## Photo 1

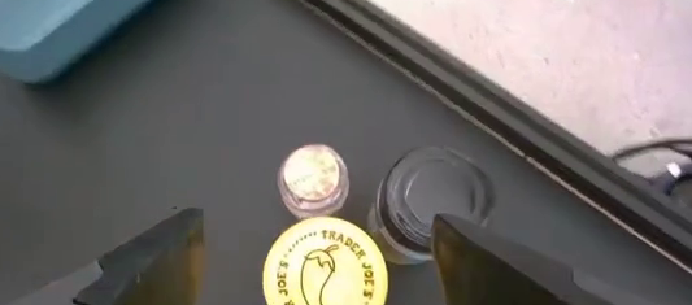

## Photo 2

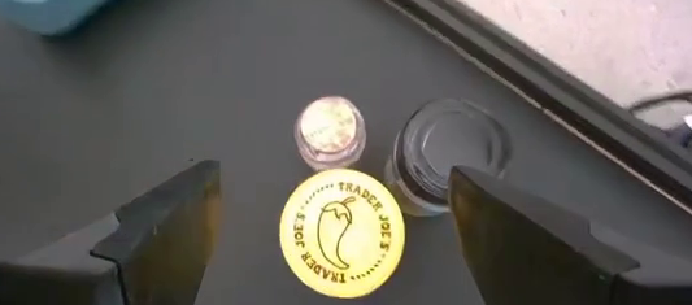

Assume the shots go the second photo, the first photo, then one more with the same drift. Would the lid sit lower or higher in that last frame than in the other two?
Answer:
Lower
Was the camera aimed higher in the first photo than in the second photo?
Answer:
Yes
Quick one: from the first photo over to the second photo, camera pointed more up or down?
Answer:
Down
